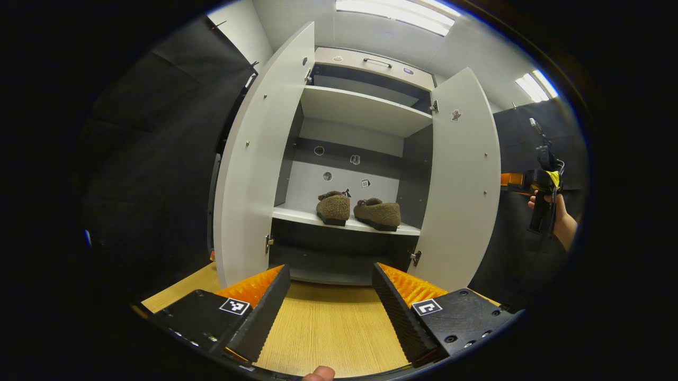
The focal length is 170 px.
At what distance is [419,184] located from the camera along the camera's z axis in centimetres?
61.2

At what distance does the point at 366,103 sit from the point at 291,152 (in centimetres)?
35.6

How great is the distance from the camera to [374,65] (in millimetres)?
492

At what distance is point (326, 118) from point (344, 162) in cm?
24.2

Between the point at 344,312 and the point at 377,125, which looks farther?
the point at 377,125

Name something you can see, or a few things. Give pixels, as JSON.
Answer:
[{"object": "wooden table", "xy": [328, 328]}]

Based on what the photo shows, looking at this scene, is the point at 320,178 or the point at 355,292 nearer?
the point at 355,292

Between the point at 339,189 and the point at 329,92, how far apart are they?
45.5cm

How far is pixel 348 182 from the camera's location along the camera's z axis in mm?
747

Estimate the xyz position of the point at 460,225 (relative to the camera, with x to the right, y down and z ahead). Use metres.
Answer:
(0.339, 0.104, 0.372)

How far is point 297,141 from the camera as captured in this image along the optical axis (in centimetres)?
71.6

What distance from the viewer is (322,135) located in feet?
2.386

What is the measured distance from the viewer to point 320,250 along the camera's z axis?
0.721 m

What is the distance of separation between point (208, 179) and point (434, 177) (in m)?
1.129

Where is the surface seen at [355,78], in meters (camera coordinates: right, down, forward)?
(0.072, -0.545, 0.557)

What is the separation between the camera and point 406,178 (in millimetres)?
709

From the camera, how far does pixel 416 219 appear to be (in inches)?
23.64

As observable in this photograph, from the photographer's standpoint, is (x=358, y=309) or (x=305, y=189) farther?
(x=305, y=189)
